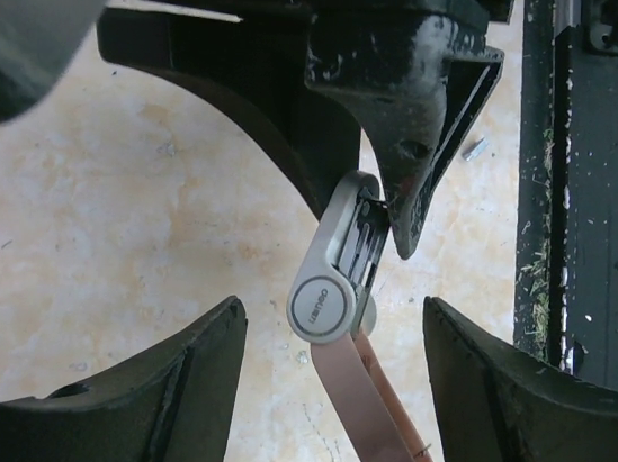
Question: Tell me the distance from the viewpoint to the point at (56, 359).
Answer: about 0.287m

Question: I'd like the distance from the camera to the point at (274, 390).
Answer: about 0.304m

Question: Can you tell if the point at (516, 368) is closer to the camera than the point at (82, 124)? (yes/no)
Answer: yes

Question: Who's farther from the camera here, the point at (512, 378) or the point at (137, 144)?
Answer: the point at (137, 144)

Question: What's the depth of the point at (500, 309) in this frame?
Answer: about 0.331m

